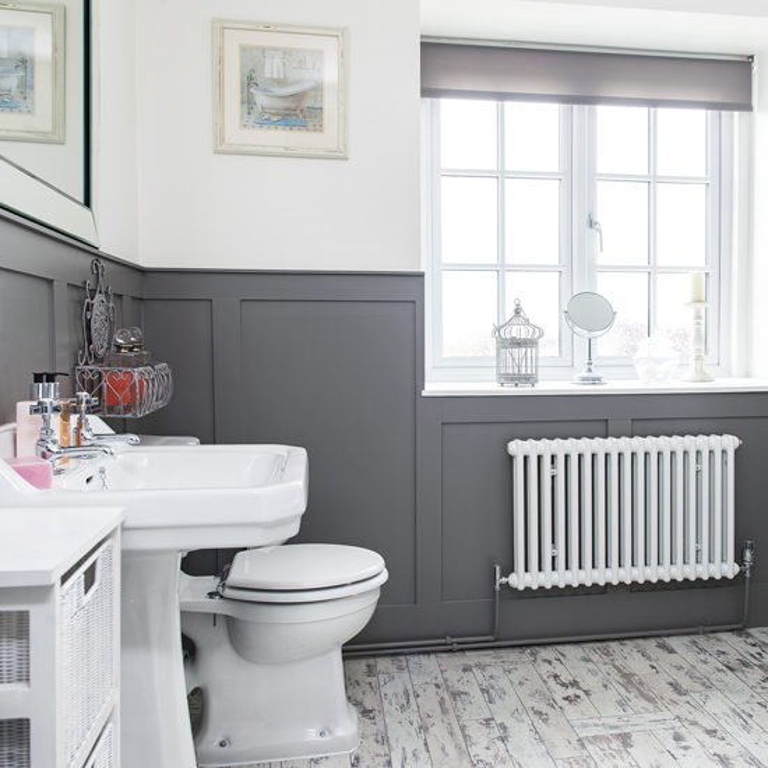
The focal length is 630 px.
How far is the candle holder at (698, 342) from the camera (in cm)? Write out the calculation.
Edge pixels: (698, 302), (698, 382)
True size ≈ 30.7 cm
Size in the image = 382 − 302 = 80 px
Depth = focal length × true size ÷ size in the image = 630 × 30.7 ÷ 80 = 241.8 cm
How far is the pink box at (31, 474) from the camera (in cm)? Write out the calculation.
Edge pixels: (7, 458), (49, 487)
True size ≈ 8.4 cm
Size in the image = √((49 − 7)² + (487 − 458)²) = 51 px
Depth = focal length × true size ÷ size in the image = 630 × 8.4 ÷ 51 = 103.8 cm
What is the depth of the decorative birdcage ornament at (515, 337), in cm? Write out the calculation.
Edge pixels: (517, 299), (517, 386)
True size ≈ 31.2 cm
Size in the image = 386 − 299 = 87 px
Depth = focal length × true size ÷ size in the image = 630 × 31.2 ÷ 87 = 225.9 cm
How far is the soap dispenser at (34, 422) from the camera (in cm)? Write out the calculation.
Edge pixels: (44, 372), (31, 456)
True size ≈ 15.6 cm
Size in the image = √((44 − 31)² + (456 − 372)²) = 85 px
Depth = focal length × true size ÷ size in the image = 630 × 15.6 ÷ 85 = 115.6 cm
